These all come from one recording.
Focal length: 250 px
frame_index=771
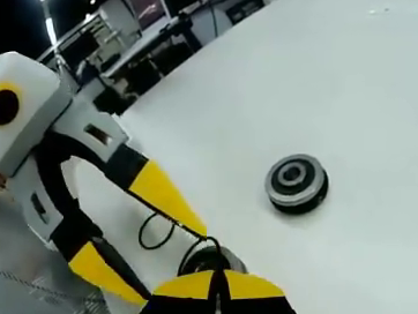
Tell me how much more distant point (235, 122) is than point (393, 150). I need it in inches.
About 5.4 inches
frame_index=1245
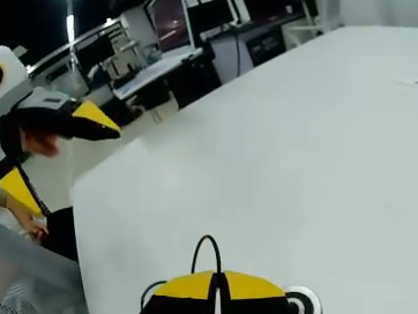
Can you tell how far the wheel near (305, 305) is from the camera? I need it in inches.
About 5.1 inches
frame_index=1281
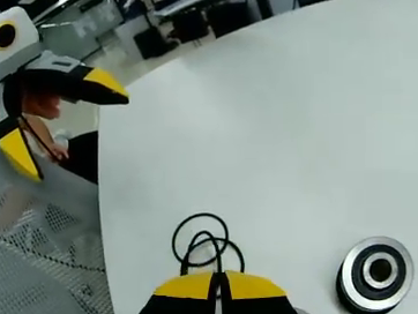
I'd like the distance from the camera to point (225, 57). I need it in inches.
About 16.0 inches
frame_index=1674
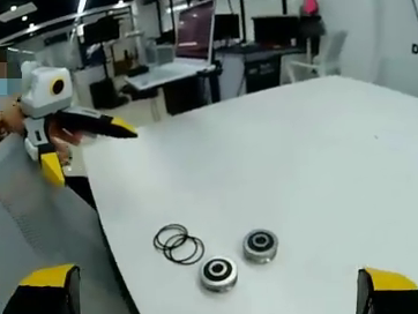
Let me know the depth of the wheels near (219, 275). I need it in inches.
About 9.3 inches
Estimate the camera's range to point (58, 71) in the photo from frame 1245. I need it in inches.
About 170.9 inches
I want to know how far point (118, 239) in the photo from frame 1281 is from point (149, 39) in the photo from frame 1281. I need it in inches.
About 146.4 inches
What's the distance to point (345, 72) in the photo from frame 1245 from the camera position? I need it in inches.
About 17.5 inches
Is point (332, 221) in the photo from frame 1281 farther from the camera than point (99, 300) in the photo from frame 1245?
No
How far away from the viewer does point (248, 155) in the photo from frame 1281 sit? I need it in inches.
About 8.4 inches
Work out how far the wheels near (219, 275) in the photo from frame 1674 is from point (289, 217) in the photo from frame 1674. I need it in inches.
About 5.5 inches
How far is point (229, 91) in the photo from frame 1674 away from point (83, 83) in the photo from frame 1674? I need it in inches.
About 98.4 inches
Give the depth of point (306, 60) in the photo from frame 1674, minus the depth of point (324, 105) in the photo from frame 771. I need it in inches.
79.4 inches
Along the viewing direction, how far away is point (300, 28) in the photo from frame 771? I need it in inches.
About 15.9 inches
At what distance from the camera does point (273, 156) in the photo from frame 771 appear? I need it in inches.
About 8.2 inches
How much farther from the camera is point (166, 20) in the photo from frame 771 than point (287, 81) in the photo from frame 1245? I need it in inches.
4.7 inches
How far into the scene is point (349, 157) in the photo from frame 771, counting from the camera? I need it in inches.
About 6.4 inches
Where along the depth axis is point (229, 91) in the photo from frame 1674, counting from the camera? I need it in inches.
About 90.0 inches
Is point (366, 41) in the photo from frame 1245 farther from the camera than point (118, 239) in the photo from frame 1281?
Yes
